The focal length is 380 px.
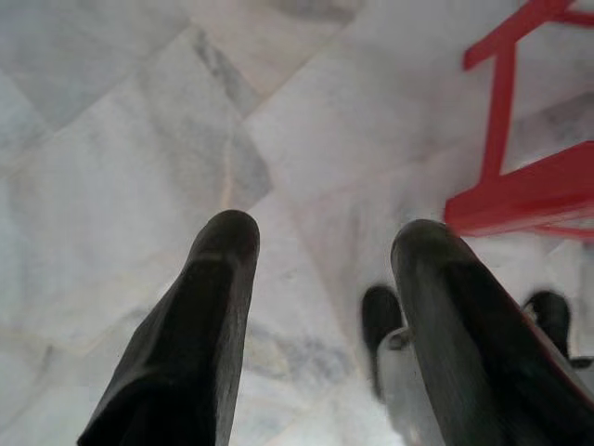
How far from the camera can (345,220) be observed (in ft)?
2.11

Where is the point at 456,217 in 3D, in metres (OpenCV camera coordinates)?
(0.255, -0.012, 0.607)

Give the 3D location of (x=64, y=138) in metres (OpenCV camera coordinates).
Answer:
(-0.424, -0.157, 0.678)

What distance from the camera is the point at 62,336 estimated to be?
645mm

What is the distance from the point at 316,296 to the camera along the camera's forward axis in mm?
637

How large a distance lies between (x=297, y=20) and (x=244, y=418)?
69.7 centimetres

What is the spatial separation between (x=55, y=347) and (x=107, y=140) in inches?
14.57

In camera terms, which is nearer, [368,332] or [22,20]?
[368,332]

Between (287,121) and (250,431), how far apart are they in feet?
1.74

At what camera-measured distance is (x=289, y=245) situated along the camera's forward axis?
25.32 inches

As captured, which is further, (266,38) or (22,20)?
(22,20)

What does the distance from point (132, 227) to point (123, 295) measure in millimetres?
119

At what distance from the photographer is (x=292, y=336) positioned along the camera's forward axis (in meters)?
0.63

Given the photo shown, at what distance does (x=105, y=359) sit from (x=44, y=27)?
67.6 centimetres

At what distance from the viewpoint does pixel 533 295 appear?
62.8 cm

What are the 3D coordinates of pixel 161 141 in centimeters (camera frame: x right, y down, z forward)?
(-24.3, -14.7, 66.3)

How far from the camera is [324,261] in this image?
640 mm

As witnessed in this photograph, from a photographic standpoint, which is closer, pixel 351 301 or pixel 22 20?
pixel 351 301

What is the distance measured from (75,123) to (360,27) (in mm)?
545

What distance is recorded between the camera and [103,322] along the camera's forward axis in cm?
64.5

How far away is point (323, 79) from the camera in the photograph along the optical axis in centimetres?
66.3
